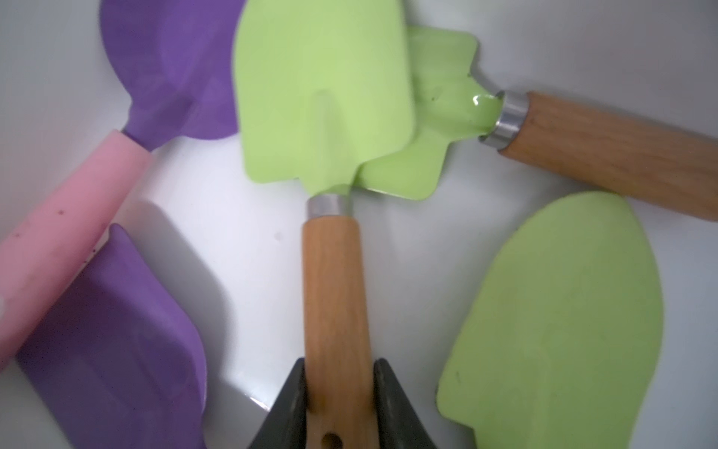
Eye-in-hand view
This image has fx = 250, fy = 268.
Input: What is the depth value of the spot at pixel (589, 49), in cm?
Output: about 8.8cm
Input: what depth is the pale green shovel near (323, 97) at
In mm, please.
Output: about 89mm
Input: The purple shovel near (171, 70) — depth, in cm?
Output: about 10.4cm
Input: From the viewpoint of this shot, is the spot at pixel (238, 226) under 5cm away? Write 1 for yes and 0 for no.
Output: 0
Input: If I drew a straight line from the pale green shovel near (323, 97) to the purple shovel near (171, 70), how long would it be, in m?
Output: about 0.068m
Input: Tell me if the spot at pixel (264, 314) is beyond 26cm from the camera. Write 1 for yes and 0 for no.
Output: 0
